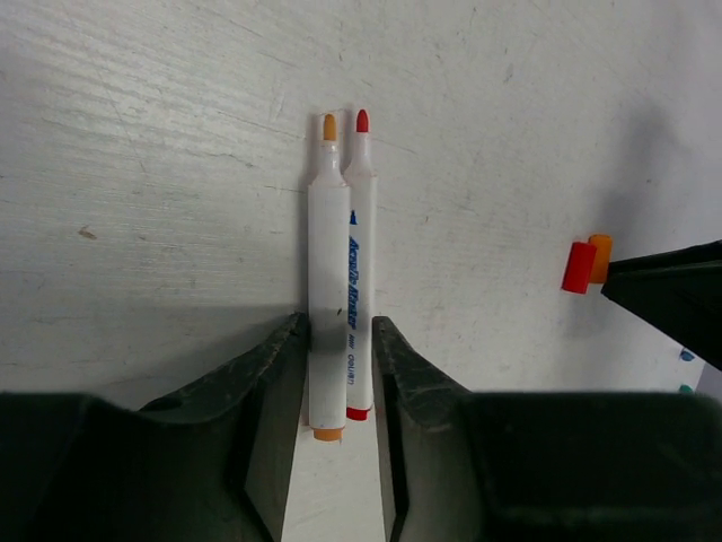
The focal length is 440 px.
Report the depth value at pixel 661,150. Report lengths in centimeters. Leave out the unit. 31.4
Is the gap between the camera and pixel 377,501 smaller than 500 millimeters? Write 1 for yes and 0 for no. 1
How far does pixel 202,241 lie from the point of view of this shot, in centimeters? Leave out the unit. 12.4
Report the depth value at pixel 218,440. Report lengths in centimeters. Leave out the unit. 5.8
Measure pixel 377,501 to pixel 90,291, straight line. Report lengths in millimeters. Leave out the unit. 163
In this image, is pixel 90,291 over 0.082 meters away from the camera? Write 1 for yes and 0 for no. 1
